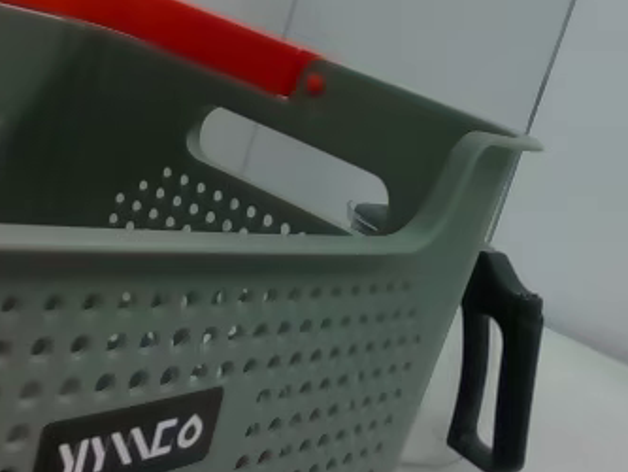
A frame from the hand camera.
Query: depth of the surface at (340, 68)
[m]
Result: Depth: 0.479 m.
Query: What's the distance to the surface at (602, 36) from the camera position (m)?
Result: Estimated at 0.953 m.
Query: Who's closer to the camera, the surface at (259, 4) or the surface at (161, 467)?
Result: The surface at (161, 467) sits closer.
